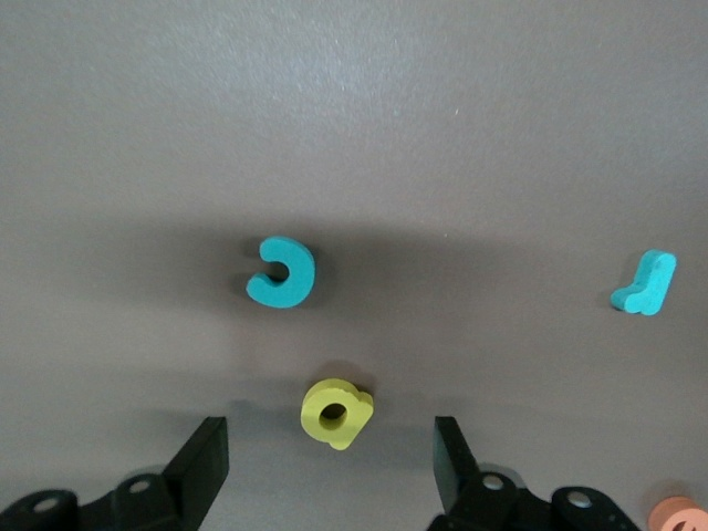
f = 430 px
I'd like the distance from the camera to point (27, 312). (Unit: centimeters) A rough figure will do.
Roughly 15 centimetres.
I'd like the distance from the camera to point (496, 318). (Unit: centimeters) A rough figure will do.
Roughly 17 centimetres.
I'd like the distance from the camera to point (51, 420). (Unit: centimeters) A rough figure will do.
Roughly 16 centimetres.
